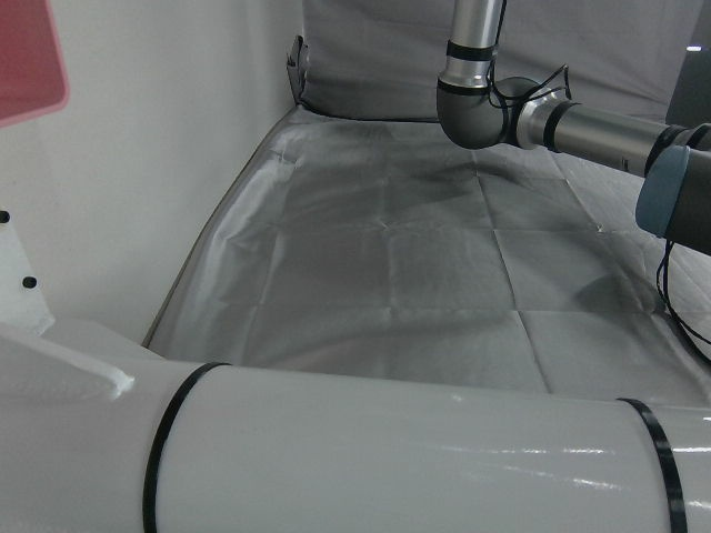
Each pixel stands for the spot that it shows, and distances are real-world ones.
range pixel (446, 348) to pixel (310, 181): 48.6 centimetres
pixel (129, 470) camera distance: 27.4 centimetres
extra camera distance pixel (286, 76) compared to pixel (242, 353): 54.6 centimetres
pixel (178, 277) z distance from camera: 71.8 centimetres
distance from pixel (607, 321) to pixel (129, 470): 62.0 centimetres
